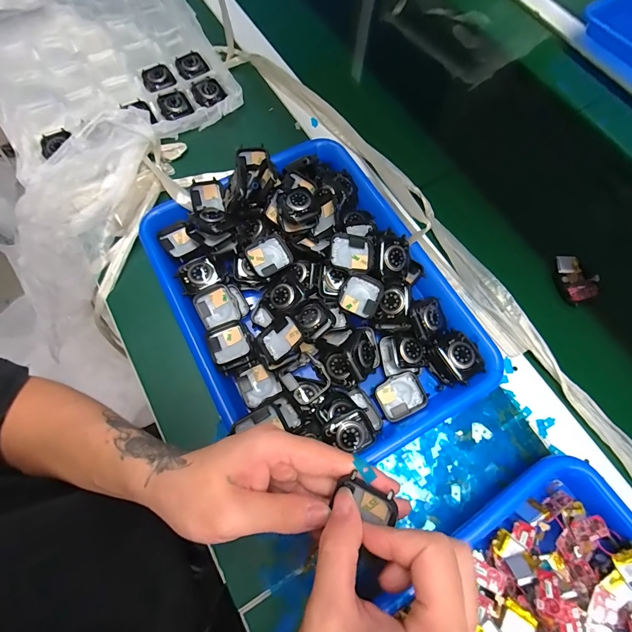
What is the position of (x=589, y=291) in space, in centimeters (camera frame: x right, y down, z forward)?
(28.8, -2.6, 36.7)

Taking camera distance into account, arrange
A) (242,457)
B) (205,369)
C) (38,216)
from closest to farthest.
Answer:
(242,457) < (205,369) < (38,216)

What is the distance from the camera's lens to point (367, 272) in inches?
13.29

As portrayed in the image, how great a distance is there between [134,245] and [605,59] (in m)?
0.680

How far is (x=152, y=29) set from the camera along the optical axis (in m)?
0.490

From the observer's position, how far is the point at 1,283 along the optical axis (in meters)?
1.150

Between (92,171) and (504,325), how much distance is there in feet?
1.570

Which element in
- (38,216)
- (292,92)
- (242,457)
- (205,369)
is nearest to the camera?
(242,457)

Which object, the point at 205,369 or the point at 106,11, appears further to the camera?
the point at 106,11

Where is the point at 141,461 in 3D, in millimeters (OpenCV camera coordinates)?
(-115, 96, 230)

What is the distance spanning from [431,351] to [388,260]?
0.319 ft

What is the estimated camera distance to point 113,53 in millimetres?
471

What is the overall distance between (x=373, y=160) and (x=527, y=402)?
313 millimetres

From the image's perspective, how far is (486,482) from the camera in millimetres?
310

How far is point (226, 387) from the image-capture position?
327 mm

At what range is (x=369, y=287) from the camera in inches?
13.52

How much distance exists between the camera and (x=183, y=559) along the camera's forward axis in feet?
1.081

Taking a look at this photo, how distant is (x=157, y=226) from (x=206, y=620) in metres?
0.395

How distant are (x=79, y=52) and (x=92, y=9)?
3.12 inches

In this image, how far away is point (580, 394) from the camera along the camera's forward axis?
1.100ft

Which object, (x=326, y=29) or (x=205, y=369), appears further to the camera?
(x=326, y=29)

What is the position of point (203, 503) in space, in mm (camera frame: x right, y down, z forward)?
(-64, 106, 197)

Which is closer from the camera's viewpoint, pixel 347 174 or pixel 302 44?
pixel 347 174
